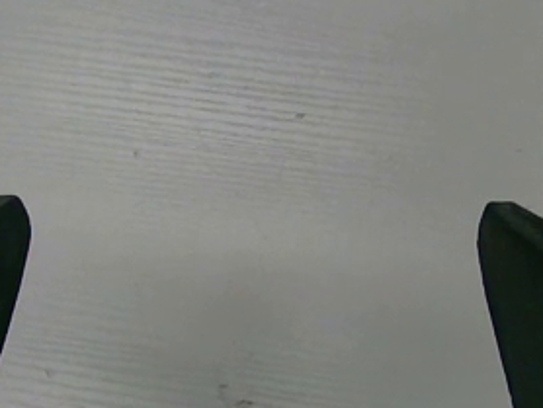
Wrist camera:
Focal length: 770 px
The spot at (168,313) sits 33.8 cm from the camera.
The spot at (409,369) lies at roughly 34.6 cm from the camera.
The direct distance between the spot at (168,313) and the spot at (36,280) works out to 5.9 cm.
